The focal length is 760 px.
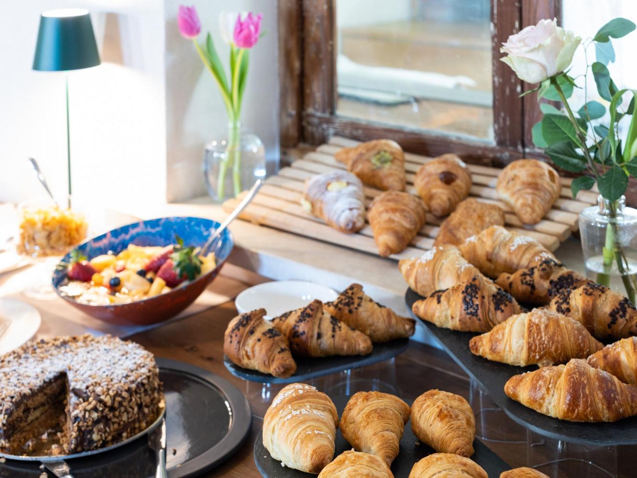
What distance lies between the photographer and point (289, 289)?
58.2 inches

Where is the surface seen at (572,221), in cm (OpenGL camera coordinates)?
(50, 3, -149)

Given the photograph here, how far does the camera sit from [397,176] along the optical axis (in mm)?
1679

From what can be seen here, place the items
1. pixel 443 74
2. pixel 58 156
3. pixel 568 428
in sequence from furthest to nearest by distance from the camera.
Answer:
pixel 58 156, pixel 443 74, pixel 568 428

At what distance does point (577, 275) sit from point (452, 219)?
36 centimetres

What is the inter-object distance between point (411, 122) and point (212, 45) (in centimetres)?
51

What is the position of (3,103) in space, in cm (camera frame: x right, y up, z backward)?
(-95, 41, -232)

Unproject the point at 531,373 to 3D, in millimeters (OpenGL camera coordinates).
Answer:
(263, -166, -939)

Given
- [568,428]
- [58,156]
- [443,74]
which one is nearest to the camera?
[568,428]

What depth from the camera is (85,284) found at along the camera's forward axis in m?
1.47

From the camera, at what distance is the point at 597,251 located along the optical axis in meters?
1.21

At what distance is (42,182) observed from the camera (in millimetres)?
1700

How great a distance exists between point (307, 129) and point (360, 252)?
1.98 feet

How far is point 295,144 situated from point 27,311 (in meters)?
0.89

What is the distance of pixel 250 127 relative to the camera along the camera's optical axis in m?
2.07

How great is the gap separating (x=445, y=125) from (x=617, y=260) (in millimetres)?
721

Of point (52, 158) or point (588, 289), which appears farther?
point (52, 158)

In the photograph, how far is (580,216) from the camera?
3.98ft

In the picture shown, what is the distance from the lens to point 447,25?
5.70 ft

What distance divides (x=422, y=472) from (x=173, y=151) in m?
1.27

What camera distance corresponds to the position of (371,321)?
1.19 meters

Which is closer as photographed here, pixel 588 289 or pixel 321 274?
pixel 588 289
